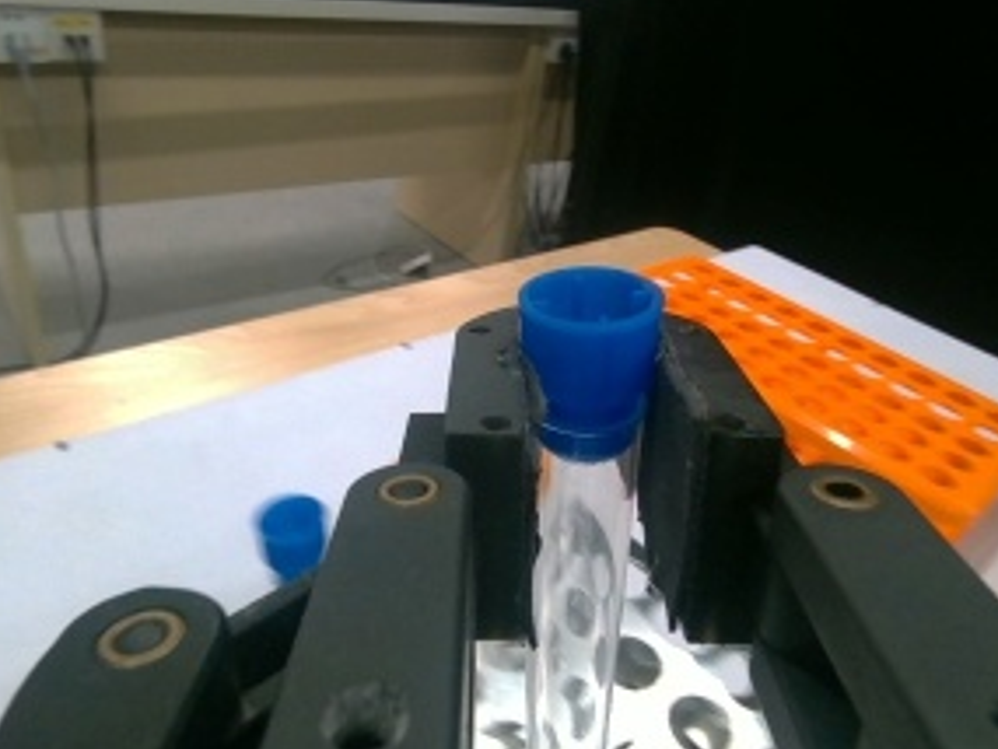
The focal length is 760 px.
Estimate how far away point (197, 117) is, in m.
1.462
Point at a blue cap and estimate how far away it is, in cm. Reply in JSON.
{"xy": [600, 302], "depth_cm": 11.2}
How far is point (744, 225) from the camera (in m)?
1.413
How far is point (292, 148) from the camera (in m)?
1.619
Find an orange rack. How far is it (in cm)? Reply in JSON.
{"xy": [873, 414], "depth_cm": 39.8}
